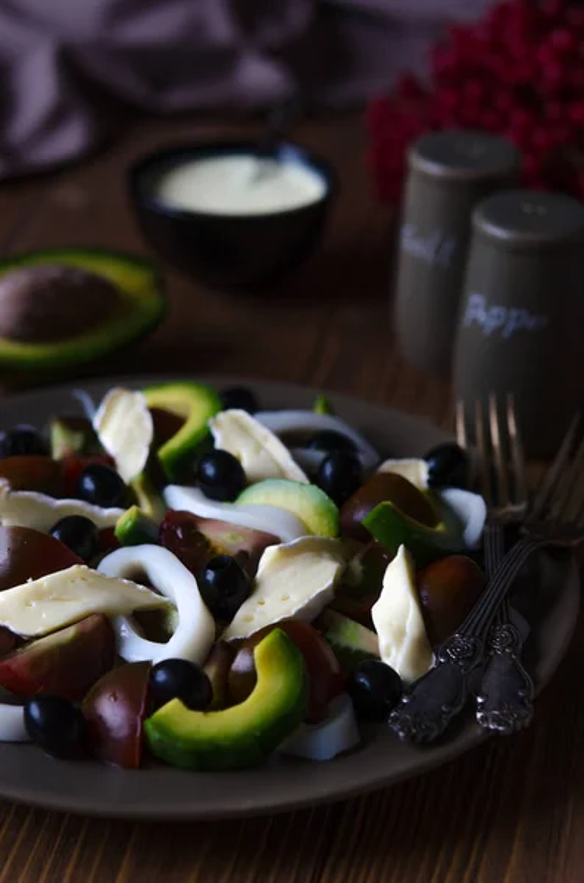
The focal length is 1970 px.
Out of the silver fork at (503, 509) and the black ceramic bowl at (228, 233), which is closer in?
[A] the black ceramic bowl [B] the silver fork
[B] the silver fork
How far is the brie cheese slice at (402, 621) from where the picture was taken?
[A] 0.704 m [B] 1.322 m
[A] 0.704 m
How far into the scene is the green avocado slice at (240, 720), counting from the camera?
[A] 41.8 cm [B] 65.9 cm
[B] 65.9 cm
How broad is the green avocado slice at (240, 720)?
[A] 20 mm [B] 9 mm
[A] 20 mm
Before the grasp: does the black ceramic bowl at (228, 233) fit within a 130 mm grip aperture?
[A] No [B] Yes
[B] Yes
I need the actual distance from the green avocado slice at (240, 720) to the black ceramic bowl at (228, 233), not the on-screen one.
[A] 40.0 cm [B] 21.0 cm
[A] 40.0 cm
